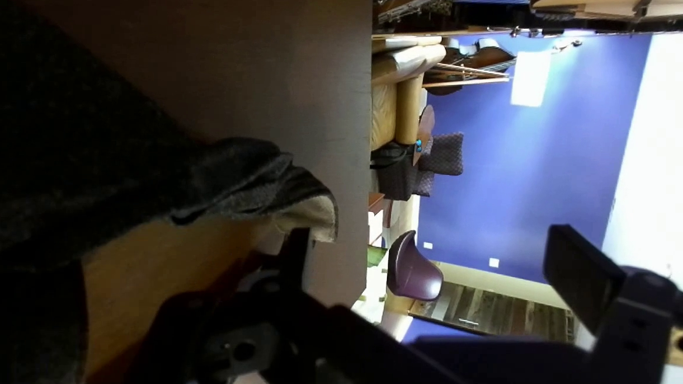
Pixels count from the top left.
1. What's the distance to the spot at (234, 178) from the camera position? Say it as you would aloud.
seven inches
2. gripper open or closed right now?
open
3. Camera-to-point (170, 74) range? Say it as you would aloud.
seven inches
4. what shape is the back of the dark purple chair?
rounded, curved shell
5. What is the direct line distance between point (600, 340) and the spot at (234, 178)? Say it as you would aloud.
five inches
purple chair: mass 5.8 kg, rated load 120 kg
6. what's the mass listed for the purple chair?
5.8 kg
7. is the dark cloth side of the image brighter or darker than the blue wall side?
darker
